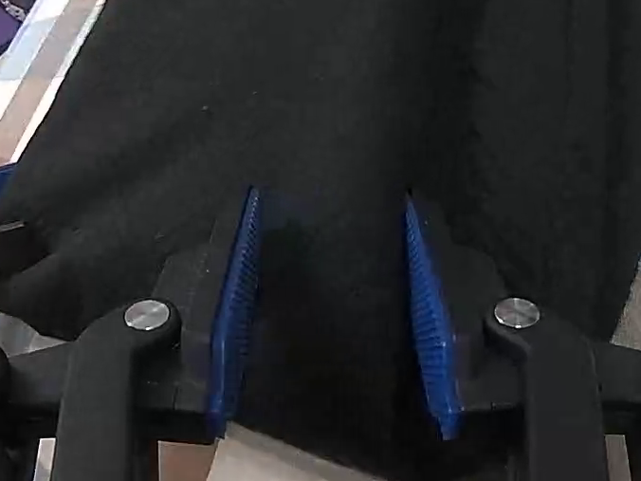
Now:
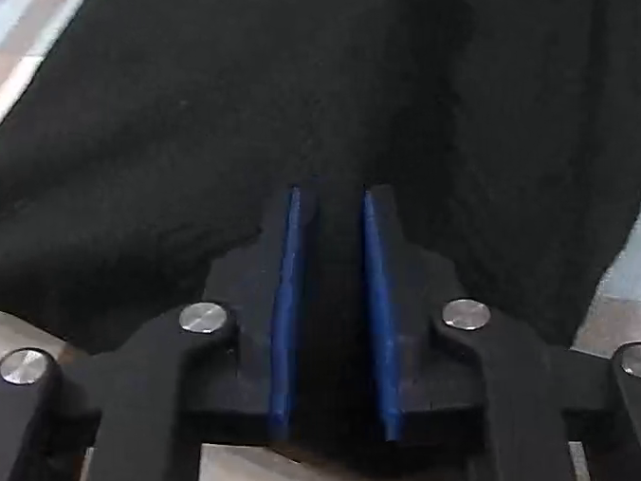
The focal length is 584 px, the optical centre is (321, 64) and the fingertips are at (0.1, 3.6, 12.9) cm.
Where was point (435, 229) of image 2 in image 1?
[465, 221]
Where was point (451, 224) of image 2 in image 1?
[480, 213]
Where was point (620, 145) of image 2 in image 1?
out of view
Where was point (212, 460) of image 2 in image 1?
[259, 468]
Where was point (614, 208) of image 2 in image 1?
out of view
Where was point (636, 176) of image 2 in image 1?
out of view
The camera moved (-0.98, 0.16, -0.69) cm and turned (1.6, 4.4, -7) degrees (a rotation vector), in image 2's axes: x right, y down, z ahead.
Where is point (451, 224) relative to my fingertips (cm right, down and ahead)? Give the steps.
Match in image 1: (480, 213)
Lens distortion: small
Without the rotation = (480, 213) rotated by (-1.6, -4.4, 7) degrees = (414, 243)
Disparity in x = 414 − 451 = -37 px
Pixels from centre = 414 − 321 = 93 px
Depth = (focal length × move right − pixels from centre × move ahead) / disparity = (584 × (-0.98) − 93 × (-0.69)) / (-37) = (-572.32 − (-64.17)) / (-37) = -508.15 / (-37) = 13.7 cm
Right of the camera ≈ 3.2 cm
Down from the camera ≈ 3.9 cm
Offset = (right, down, depth) − fingertips = (3.2, 3.9, 13.7) − (0.1, 3.6, 12.9) = (3.1, 0.3, 0.8) cm
Between the fingers? maybe
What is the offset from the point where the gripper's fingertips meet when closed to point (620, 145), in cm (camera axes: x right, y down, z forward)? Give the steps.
Match in image 1: out of view, so can't triangulate
Depth ≈ 13.8 cm
Right of the camera ≈ 7.8 cm
Down from the camera ≈ 2.1 cm
Offset = (right, down, depth) − fingertips = (7.8, 2.1, 13.8) − (0.1, 3.6, 12.9) = (7.7, -1.5, 0.9) cm
Between the fingers? no
